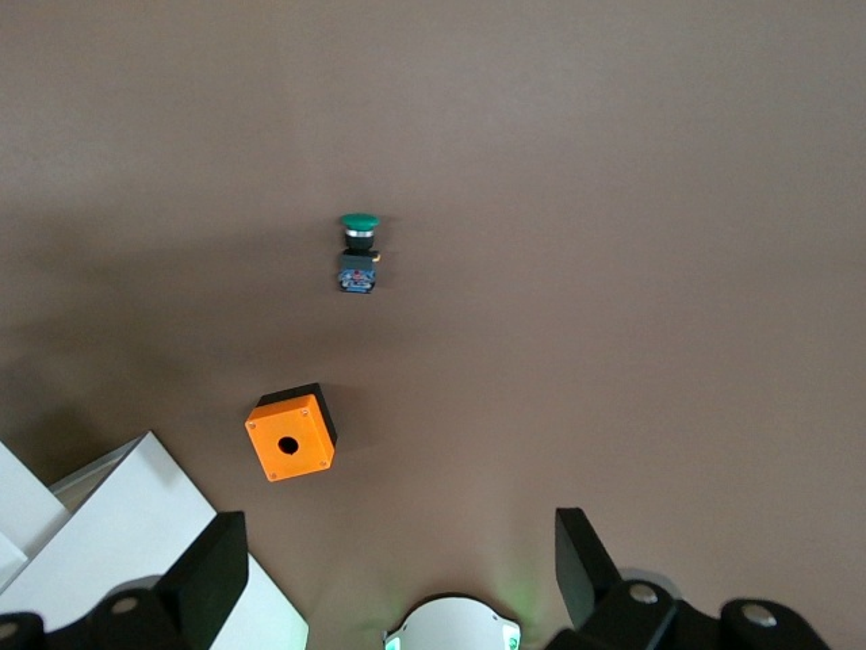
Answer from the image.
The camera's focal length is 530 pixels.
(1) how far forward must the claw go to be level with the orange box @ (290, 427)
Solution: Around 0.384 meters.
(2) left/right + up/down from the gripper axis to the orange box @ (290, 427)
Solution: Left 0.140 meters and down 0.091 meters.
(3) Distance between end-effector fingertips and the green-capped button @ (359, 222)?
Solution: Around 0.404 meters.
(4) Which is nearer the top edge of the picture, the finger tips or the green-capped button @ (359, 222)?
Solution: The green-capped button @ (359, 222).
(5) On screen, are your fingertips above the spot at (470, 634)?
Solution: Yes.
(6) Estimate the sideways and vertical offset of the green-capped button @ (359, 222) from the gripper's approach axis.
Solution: Left 0.063 meters and up 0.122 meters.
